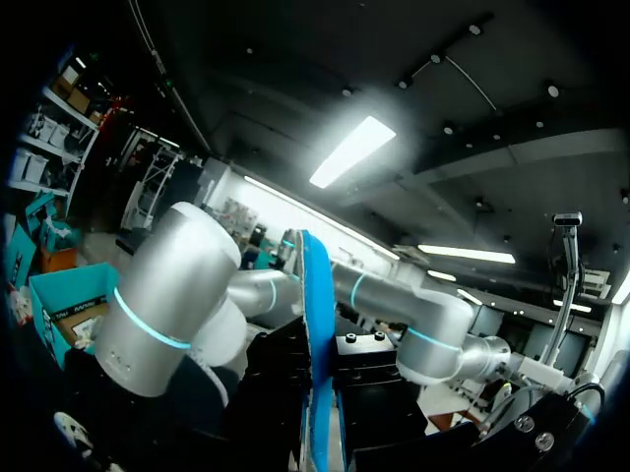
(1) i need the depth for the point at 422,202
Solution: About 10.4 feet.
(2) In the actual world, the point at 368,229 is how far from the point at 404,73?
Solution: About 11.9 feet.
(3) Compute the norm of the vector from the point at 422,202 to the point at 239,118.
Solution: About 11.9 feet.
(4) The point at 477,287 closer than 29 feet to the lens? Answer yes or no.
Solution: Yes.
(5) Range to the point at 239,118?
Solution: About 10.4 feet.
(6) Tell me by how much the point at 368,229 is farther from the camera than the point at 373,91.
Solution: About 9.7 feet.
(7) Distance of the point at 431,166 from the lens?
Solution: About 7.1 feet.
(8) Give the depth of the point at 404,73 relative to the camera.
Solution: About 4.4 feet.
